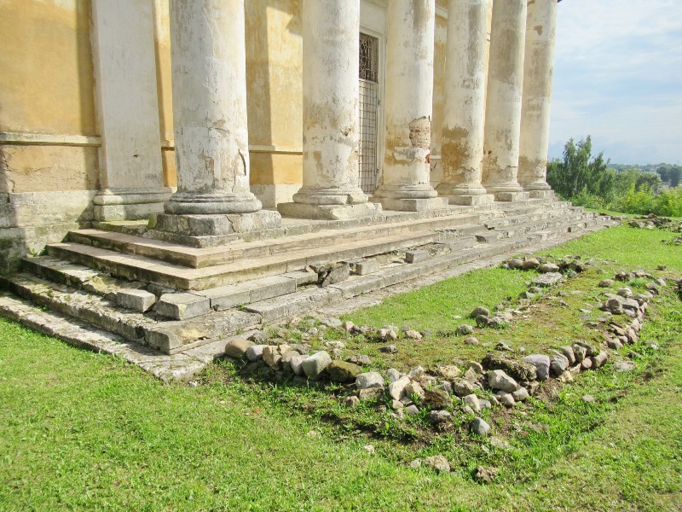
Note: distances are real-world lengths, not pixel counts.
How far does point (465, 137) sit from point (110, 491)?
11.5 metres

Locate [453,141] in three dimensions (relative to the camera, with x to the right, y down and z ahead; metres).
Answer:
(2.90, -2.95, 12.45)

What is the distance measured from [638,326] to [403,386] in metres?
3.22

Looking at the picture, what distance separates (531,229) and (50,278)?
405 inches

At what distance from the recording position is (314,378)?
379 centimetres

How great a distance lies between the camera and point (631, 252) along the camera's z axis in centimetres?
1057

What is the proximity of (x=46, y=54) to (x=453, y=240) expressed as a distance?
723 cm

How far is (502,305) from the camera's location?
598 cm

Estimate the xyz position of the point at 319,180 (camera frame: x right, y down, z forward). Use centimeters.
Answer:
(-38, -132, 849)

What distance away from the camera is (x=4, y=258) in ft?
21.6

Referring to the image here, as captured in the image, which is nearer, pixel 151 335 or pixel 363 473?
pixel 363 473

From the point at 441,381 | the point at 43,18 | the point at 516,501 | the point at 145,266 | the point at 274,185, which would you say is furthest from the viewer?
the point at 274,185

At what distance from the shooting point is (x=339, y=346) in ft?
14.5

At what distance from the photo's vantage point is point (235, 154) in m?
6.51

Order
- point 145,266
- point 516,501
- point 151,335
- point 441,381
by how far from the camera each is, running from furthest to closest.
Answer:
point 145,266
point 151,335
point 441,381
point 516,501

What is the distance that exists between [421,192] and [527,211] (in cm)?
460

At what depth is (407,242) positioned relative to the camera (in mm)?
8125

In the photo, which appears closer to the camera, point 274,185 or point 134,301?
point 134,301

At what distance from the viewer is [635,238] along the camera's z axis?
12.9 m

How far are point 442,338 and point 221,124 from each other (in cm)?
392

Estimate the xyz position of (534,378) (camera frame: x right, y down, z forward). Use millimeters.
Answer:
(1473, 929, 3678)

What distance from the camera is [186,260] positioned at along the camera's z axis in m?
5.51

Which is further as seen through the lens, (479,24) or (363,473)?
(479,24)
